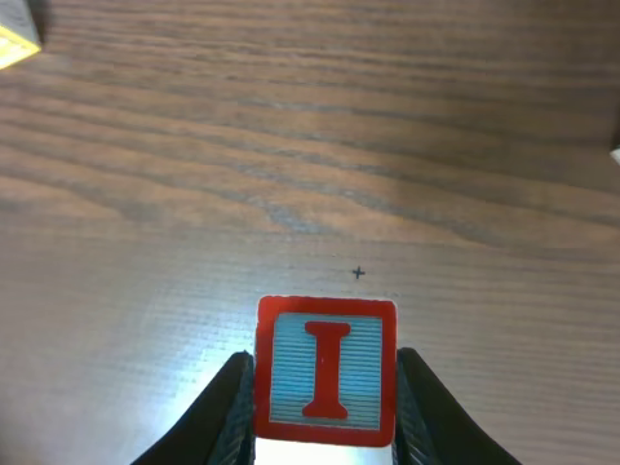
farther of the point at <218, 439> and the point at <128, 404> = the point at <128, 404>
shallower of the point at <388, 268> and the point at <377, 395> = the point at <377, 395>
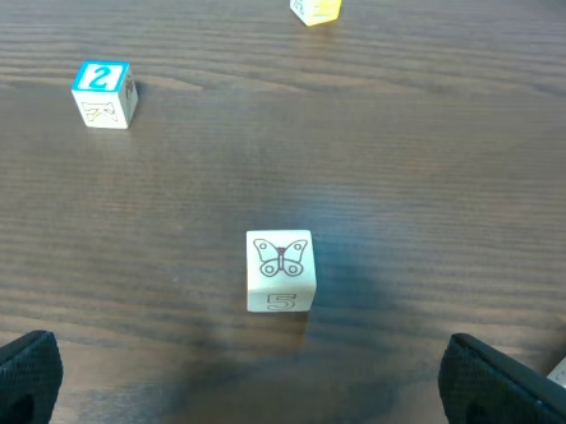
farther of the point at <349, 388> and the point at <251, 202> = the point at <251, 202>
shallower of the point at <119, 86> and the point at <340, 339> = the point at <340, 339>
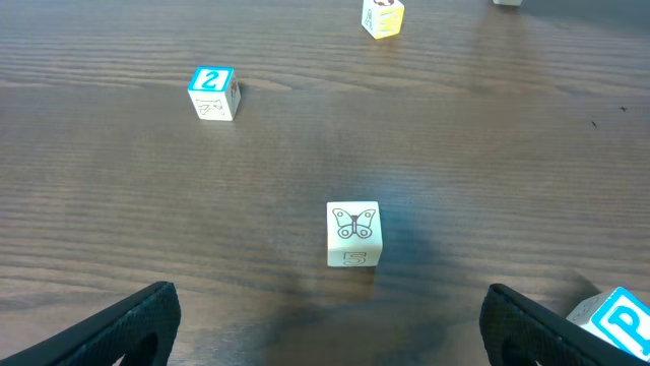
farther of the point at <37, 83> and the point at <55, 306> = the point at <37, 83>
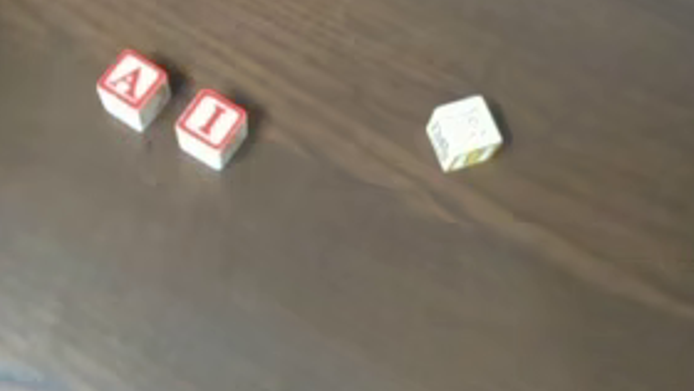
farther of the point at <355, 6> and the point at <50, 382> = the point at <355, 6>
